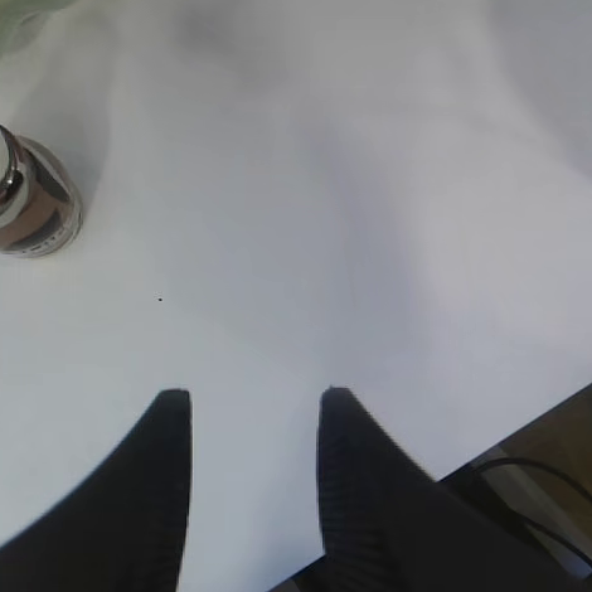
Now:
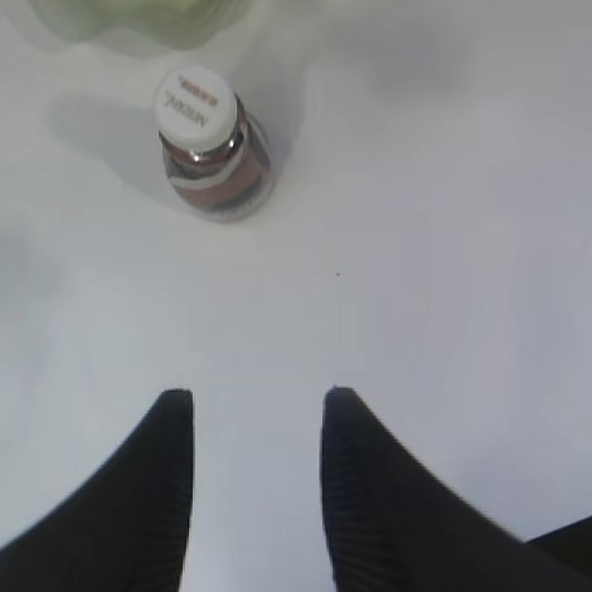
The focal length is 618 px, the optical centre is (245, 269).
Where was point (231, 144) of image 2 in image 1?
[8, 184]
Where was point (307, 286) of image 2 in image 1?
[130, 313]
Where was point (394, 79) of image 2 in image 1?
[194, 100]
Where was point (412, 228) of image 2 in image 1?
[227, 244]
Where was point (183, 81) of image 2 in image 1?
out of view
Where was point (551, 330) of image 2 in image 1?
[361, 327]
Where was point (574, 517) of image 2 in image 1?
hidden
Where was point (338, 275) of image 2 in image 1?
[160, 298]
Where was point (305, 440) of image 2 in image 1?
hidden
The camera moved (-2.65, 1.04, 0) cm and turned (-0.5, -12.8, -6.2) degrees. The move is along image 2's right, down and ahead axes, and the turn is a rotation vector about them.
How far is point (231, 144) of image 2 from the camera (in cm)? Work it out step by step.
In image 1: (8, 184)
Lens distortion: small
Corrected for the turn = (8, 184) rotated by (0.5, 12.8, 6.2) degrees = (166, 167)
Parallax in x = 166 - 231 = -65 px
Pixels from centre = 166 - 245 = -79 px
Depth = (focal length × move right - pixels from centre × move ahead) / parallax = (618 × (-2.65) - (-79) × 0) / (-65) = (-1637.7 - 0) / (-65) = -1637.7 / (-65) = 25.2 cm
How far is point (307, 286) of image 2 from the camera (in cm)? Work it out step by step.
In image 1: (130, 313)
Lens distortion: small
Corrected for the turn = (130, 313) rotated by (0.5, 12.8, 6.2) degrees = (265, 302)
Parallax in x = 265 - 307 = -42 px
Pixels from centre = 265 - 245 = 20 px
Depth = (focal length × move right - pixels from centre × move ahead) / parallax = (618 × (-2.65) - 20 × 0) / (-42) = (-1637.7 - 0) / (-42) = -1637.7 / (-42) = 39.0 cm
